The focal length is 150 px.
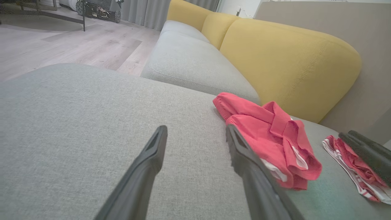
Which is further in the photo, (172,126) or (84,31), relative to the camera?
(84,31)

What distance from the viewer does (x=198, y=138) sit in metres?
0.265

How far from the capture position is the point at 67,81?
11.72 inches

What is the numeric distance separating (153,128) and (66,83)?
0.699 ft

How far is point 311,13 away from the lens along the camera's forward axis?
94.6cm

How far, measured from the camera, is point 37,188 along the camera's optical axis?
5.64 inches

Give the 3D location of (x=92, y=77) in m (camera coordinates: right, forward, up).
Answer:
(-0.238, 0.337, 0.089)

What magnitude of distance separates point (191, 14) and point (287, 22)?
1.797 meters

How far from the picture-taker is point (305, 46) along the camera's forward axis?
1.988ft

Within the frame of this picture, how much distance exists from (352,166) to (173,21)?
2573 millimetres

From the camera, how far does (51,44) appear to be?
120.6 centimetres

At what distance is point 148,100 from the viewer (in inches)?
12.47

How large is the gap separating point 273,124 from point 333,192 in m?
0.174

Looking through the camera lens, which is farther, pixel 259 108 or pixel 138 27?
pixel 138 27

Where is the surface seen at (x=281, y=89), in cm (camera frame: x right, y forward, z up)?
(39.1, 67.5, 12.2)

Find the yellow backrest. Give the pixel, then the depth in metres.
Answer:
[290,61], 0.650 metres

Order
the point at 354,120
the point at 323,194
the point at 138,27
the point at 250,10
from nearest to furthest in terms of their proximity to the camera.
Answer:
the point at 323,194 → the point at 354,120 → the point at 250,10 → the point at 138,27

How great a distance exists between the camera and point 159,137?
0.301ft
